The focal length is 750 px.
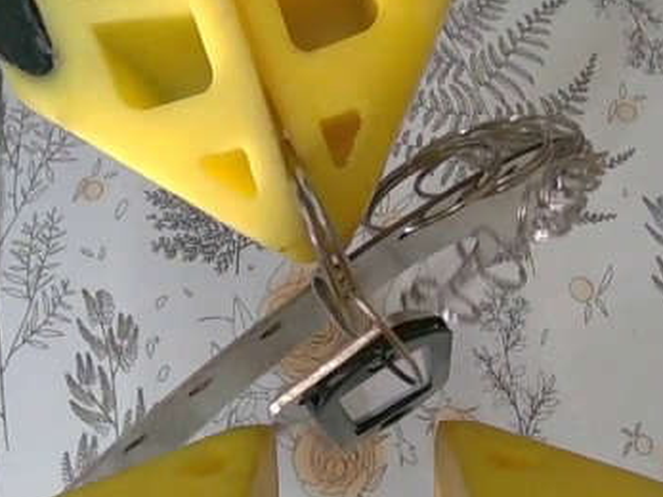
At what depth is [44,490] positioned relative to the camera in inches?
9.69

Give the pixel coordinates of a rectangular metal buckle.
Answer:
(373, 379)

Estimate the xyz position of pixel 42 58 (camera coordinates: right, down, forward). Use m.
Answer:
(-0.030, -0.020, 0.076)

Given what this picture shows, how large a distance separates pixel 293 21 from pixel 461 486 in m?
0.053

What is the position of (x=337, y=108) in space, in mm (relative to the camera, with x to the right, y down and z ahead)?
(1, -15, 80)

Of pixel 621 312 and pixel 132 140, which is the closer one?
pixel 132 140

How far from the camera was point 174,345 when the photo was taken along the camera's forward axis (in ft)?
0.850

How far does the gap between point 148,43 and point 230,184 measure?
0.058 ft

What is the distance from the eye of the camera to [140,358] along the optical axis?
258mm

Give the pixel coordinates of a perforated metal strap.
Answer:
(218,377)

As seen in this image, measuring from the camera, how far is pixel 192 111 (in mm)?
78

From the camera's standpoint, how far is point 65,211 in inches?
11.00

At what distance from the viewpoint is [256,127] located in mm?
79

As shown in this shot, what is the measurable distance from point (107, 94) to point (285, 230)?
0.024 metres

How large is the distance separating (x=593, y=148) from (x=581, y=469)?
0.216m

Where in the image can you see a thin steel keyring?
(331,262)

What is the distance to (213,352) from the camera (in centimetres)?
25.7

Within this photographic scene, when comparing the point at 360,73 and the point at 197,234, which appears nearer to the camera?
the point at 360,73

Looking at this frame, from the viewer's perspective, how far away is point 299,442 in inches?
9.67

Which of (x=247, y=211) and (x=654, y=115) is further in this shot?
(x=654, y=115)
